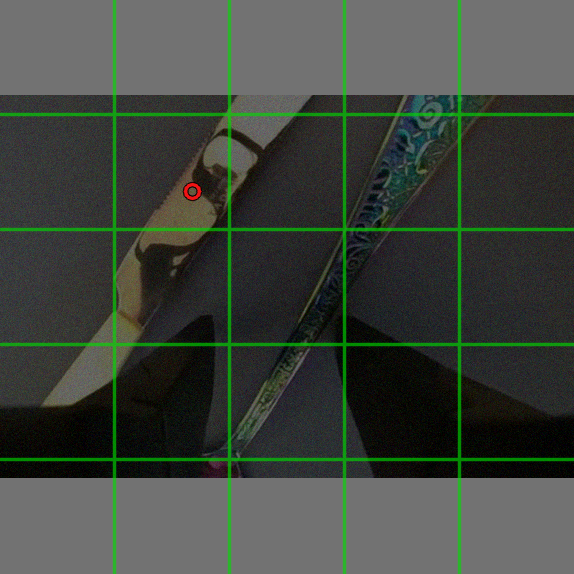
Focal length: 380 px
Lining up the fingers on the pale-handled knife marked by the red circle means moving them 26 millimeters to the left and 40 millimeters up.
